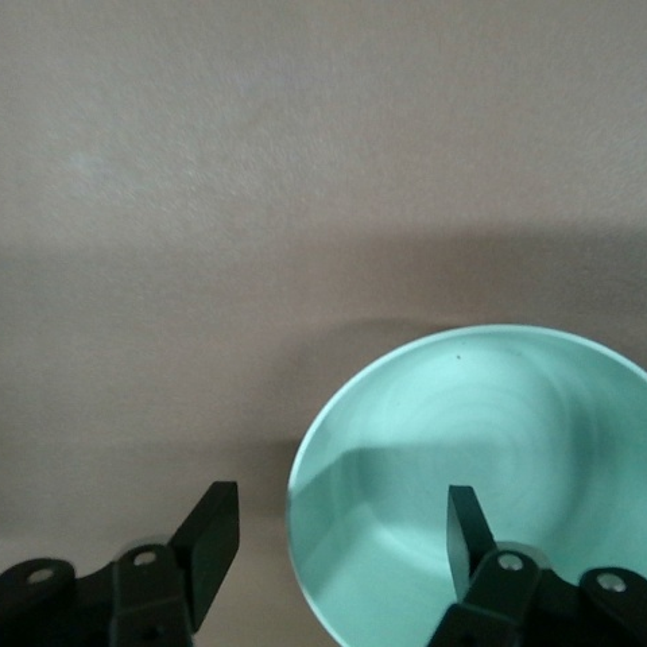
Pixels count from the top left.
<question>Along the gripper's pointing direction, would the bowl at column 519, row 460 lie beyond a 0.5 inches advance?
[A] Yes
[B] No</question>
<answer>[A] Yes</answer>
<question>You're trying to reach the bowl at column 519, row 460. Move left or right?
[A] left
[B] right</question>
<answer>[B] right</answer>
